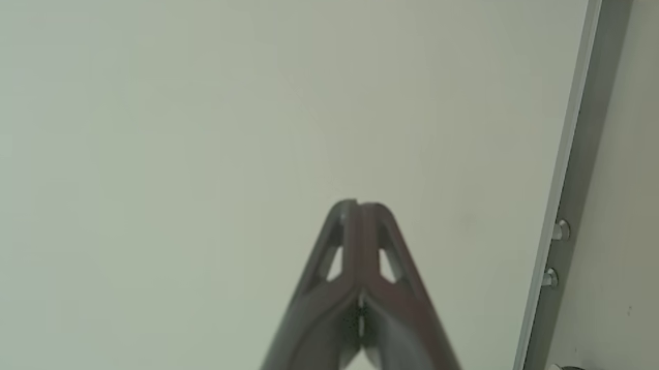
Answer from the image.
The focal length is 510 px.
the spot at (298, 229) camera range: 83.3 centimeters
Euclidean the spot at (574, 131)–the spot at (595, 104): 5.3 centimeters
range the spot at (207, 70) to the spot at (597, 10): 56.6 centimeters
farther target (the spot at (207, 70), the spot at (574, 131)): the spot at (574, 131)
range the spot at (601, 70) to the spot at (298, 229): 55.3 centimeters
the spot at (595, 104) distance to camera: 83.0 centimeters
